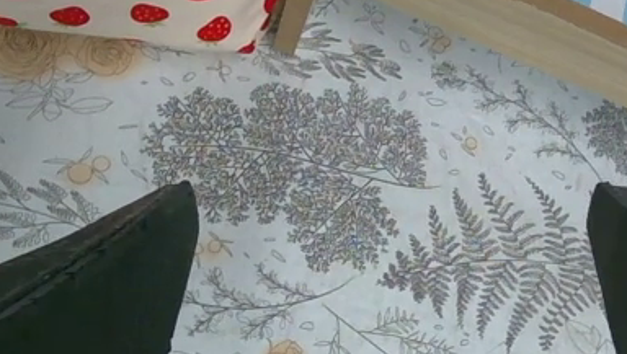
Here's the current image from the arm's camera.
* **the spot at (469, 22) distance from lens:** 32.5 centimeters
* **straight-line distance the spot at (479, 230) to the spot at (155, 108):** 19.2 centimeters
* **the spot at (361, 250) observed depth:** 38.8 centimeters
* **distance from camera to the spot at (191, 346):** 36.5 centimeters
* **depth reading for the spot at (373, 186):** 39.6 centimeters
